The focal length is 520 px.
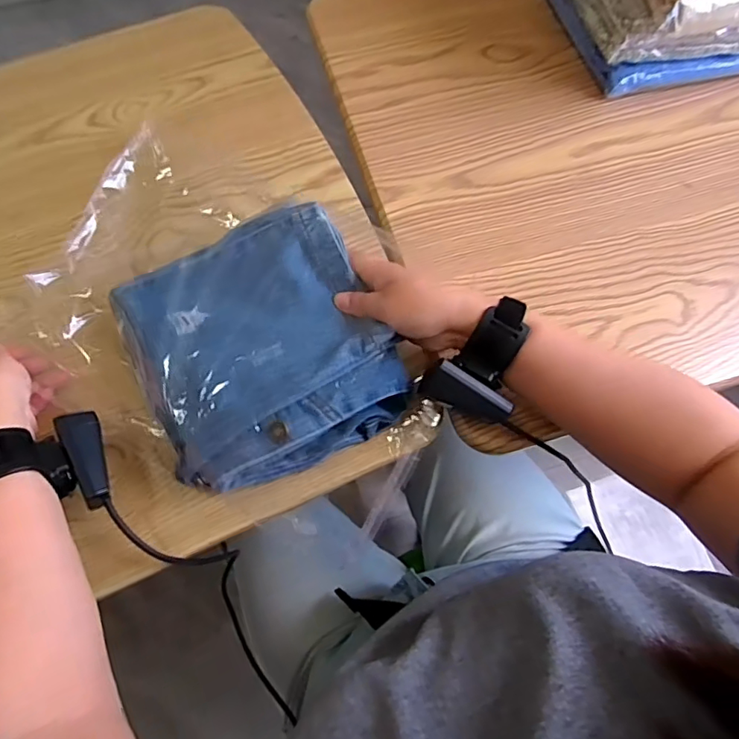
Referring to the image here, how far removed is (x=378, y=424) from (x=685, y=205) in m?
0.39

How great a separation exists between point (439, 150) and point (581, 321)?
23.0 cm

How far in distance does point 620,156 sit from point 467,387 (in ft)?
1.13

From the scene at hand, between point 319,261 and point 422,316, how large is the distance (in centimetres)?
10.3

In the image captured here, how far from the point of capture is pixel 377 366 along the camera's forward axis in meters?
0.41

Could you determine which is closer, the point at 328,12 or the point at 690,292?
the point at 690,292

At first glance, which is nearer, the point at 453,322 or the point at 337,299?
the point at 453,322

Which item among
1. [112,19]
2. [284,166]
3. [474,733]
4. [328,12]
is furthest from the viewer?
[112,19]

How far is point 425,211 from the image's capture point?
51.6 centimetres

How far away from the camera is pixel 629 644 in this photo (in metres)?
0.24

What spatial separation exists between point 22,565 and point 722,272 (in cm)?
61.1

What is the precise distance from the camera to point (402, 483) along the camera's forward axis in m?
0.43

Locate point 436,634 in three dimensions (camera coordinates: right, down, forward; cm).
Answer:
(3.9, 15.6, 30.6)

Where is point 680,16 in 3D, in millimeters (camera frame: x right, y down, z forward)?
(283, -321, 472)

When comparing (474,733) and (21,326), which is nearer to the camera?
(474,733)

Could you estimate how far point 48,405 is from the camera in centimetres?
43.7

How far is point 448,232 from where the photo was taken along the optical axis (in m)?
0.51

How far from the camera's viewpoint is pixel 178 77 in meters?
0.60

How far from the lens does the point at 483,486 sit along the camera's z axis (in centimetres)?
62.1

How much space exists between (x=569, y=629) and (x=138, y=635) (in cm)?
102.4

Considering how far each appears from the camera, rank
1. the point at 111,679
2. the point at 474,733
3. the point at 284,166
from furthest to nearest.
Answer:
the point at 284,166, the point at 111,679, the point at 474,733

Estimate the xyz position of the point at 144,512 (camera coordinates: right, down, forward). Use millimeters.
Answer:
(-184, 117, 424)

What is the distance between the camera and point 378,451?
44.3 centimetres
